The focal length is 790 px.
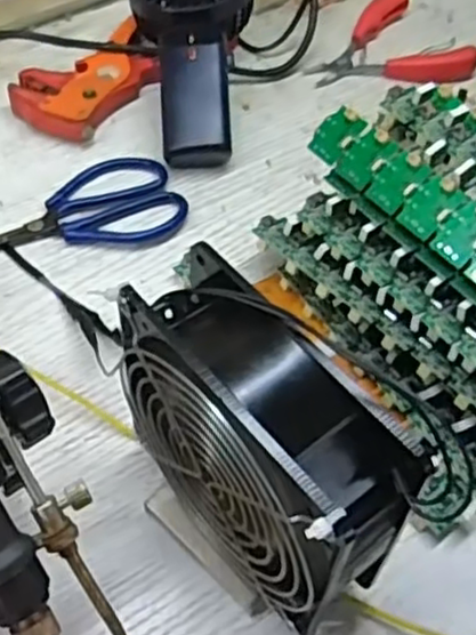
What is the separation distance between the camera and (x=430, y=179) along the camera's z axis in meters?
0.402

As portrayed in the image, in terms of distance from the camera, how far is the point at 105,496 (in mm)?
377

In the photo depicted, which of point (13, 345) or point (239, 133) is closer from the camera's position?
point (13, 345)

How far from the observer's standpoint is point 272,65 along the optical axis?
579 mm

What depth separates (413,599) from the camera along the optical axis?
1.174ft

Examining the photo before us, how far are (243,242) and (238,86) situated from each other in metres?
0.160

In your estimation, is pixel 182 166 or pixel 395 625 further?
pixel 182 166

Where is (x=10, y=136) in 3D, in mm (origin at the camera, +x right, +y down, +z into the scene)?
(-155, -123, 523)

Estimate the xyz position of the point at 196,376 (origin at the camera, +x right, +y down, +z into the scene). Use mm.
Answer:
(-14, 19, 265)

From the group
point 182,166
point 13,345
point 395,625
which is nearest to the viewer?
point 395,625

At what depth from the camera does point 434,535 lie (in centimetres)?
37.4

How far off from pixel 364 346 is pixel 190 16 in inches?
9.97

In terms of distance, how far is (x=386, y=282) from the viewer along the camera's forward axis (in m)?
0.411

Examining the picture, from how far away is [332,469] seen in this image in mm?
283

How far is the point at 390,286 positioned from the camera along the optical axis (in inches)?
16.13

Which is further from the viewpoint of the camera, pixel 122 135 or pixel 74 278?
pixel 122 135

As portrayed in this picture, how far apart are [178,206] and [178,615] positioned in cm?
24.1

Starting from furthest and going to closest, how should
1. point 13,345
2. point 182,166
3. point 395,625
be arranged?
point 182,166 > point 13,345 > point 395,625

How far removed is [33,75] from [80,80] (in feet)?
0.113

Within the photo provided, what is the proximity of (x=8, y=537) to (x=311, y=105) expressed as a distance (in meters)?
0.409

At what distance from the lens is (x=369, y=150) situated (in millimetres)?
418

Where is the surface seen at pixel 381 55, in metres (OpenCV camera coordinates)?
(0.109, -0.201, 0.605)

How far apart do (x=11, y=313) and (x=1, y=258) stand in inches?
1.62
